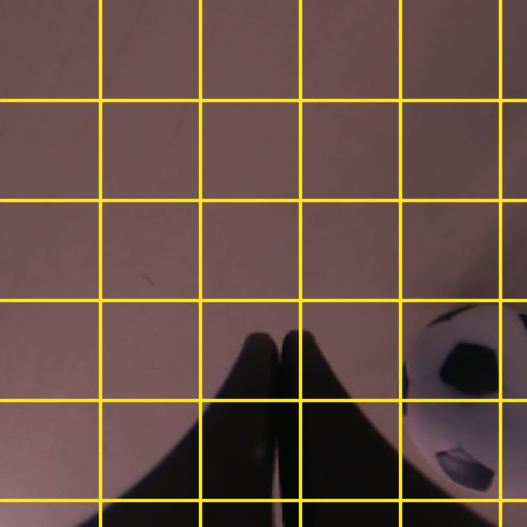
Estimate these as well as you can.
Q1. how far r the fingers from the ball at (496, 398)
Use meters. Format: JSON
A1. {"estimate_m": 0.039}

